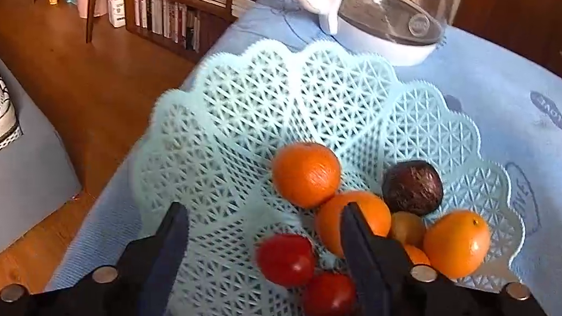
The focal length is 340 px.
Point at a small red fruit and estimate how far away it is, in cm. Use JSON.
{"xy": [284, 256], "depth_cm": 14.5}
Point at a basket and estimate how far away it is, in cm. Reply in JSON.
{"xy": [211, 138], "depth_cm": 18.6}
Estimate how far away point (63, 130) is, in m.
1.217
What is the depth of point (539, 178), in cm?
24.1
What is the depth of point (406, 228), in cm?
17.3
